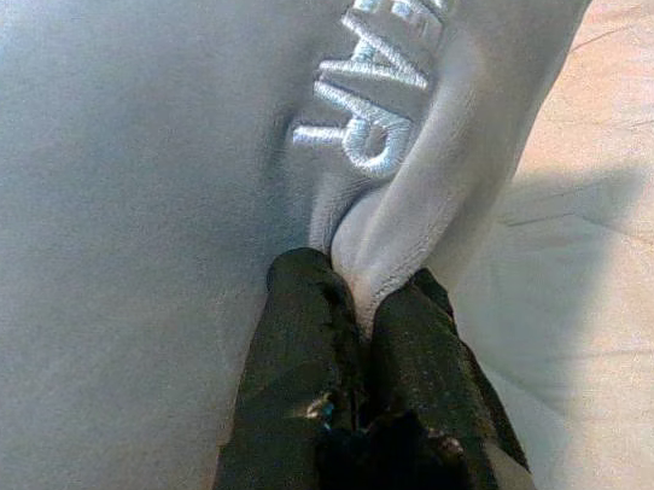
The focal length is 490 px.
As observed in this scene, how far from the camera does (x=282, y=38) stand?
0.352ft

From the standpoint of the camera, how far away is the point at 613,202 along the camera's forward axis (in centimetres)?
31.7

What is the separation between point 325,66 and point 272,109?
0.015 m

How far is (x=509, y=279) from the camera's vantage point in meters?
0.311

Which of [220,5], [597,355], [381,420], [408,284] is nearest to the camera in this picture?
[381,420]

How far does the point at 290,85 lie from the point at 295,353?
0.206 ft

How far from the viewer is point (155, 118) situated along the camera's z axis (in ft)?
0.326

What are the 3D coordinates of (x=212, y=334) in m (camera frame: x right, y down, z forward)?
(-0.021, 0.016, 0.089)

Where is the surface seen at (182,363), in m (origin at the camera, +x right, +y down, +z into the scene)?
(-0.025, 0.021, 0.086)

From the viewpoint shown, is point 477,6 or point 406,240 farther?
point 477,6

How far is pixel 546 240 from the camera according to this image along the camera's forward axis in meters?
0.319

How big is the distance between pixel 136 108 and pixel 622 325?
0.264 metres

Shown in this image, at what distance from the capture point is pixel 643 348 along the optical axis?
0.250 m

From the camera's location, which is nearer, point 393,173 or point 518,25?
point 393,173

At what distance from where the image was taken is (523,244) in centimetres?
32.5

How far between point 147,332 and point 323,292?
0.033m

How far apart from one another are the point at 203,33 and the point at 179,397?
7.7 cm

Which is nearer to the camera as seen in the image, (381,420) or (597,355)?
(381,420)

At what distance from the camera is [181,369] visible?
85mm

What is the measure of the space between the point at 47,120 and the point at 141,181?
0.024 meters

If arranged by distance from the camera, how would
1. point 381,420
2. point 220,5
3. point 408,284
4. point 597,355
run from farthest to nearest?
point 597,355 > point 220,5 > point 408,284 > point 381,420

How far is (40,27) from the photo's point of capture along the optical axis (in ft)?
0.346

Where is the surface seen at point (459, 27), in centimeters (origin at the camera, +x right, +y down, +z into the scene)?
(3.1, -5.1, 11.4)
